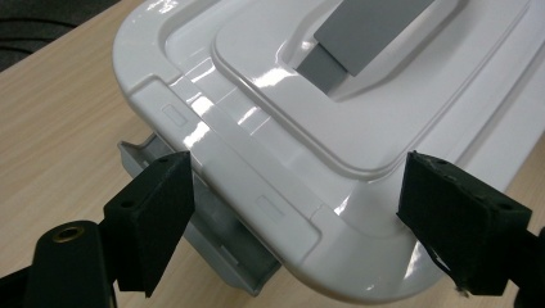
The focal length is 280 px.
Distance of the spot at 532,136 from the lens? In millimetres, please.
The depth is 124 mm.
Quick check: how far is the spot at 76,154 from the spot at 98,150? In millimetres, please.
About 18 mm, straight-line.
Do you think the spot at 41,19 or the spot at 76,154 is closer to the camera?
It's the spot at 76,154.
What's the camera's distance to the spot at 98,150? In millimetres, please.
The depth is 243 mm.
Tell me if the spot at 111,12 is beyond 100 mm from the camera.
yes
